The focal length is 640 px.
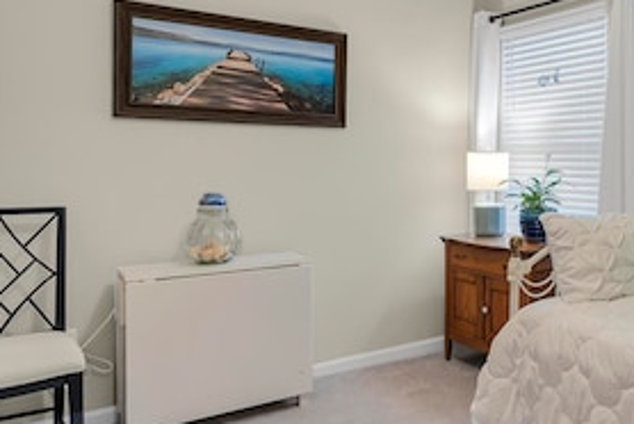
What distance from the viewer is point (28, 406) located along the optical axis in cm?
316

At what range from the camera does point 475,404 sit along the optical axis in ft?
8.00

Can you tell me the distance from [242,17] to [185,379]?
177 centimetres

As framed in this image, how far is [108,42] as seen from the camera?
125 inches

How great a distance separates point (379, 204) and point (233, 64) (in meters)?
1.13

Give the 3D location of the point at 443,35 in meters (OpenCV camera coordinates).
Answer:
(0.80, -1.12, 3.89)

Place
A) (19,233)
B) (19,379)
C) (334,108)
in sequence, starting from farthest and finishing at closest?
(334,108) > (19,233) > (19,379)

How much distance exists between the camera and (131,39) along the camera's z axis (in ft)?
10.4

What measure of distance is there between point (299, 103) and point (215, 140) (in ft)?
1.58

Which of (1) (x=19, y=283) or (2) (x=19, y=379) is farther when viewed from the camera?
(1) (x=19, y=283)

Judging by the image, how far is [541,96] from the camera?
12.0 feet

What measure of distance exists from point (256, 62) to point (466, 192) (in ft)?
5.09

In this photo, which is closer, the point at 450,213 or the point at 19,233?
the point at 19,233

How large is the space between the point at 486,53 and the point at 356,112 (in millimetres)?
943

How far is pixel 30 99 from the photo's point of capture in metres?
3.08

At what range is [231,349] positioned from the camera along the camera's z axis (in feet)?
10.3

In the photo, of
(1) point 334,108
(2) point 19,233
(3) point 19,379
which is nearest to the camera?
(3) point 19,379

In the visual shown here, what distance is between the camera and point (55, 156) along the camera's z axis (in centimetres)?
314

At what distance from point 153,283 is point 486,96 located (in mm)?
2186

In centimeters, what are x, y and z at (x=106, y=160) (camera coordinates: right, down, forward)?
(-90, -25, 322)

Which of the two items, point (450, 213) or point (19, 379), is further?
point (450, 213)

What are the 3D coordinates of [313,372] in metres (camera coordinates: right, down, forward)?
(0.02, 0.84, 3.53)

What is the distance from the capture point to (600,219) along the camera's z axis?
2.43 meters
